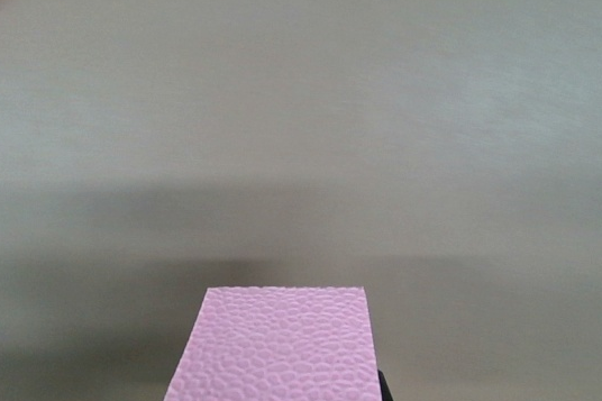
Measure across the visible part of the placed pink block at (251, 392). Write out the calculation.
Physical span ~ 5.6 cm
Edge pixels: (167, 392), (380, 392)
Span in pixels = 380 - 167 = 213 px
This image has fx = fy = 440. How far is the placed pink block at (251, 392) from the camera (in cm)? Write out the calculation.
Depth = focal length * physical span / span in pixels = 440 * 5.6 / 213 = 11.6 cm
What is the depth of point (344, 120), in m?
0.259
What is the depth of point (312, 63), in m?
0.255
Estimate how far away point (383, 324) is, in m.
0.281
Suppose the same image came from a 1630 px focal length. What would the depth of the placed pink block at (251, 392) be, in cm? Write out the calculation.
Depth = focal length * physical span / span in pixels = 1630 * 5.6 / 213 = 42.9 cm
